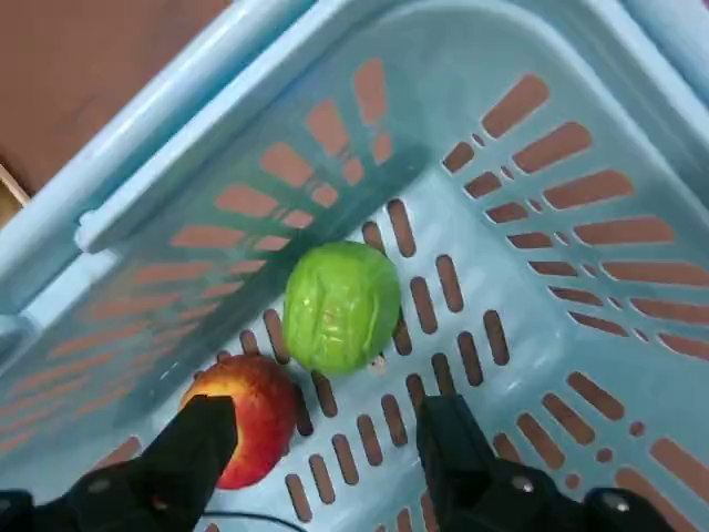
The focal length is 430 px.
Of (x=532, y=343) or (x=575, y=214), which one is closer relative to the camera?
(x=575, y=214)

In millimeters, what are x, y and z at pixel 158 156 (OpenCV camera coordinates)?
(-47, -27, 102)

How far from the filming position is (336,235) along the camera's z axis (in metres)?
0.276

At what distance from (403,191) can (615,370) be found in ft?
0.511

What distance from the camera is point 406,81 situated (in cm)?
15.0

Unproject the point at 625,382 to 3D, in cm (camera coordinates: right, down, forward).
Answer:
(13.4, 5.6, 21.3)

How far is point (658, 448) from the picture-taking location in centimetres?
18.0

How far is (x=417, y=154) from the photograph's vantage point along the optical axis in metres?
0.248

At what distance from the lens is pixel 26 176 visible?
0.939ft

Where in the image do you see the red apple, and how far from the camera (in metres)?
(253, 419), 0.231 metres

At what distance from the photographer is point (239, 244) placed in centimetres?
18.8

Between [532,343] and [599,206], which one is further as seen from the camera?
[532,343]

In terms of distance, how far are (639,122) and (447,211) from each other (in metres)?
0.164

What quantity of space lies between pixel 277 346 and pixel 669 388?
21.5cm

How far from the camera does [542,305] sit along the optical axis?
10.64 inches

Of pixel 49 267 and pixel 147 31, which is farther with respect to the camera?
pixel 147 31

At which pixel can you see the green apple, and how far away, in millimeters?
(340, 308), 211 millimeters

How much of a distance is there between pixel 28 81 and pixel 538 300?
1.187 ft

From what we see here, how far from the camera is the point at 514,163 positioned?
0.580ft
